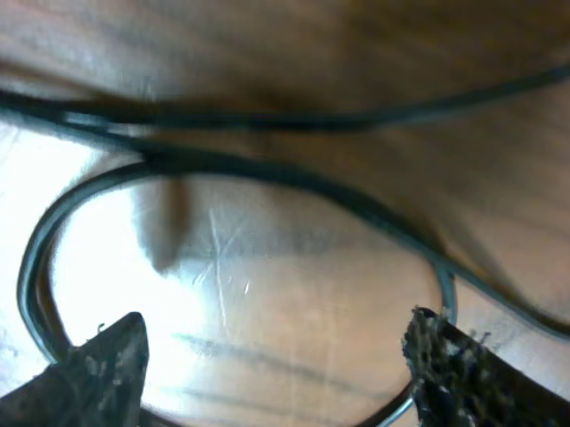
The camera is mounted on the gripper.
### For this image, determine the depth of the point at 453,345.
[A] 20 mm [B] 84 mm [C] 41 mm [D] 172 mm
B

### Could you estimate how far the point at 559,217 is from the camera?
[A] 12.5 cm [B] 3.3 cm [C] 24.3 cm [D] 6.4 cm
A

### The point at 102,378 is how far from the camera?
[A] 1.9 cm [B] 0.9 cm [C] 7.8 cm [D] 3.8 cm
C

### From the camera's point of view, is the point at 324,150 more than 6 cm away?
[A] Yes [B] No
A

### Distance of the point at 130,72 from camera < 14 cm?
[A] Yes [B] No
A

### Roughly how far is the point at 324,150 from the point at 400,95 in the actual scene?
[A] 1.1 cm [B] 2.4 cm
B

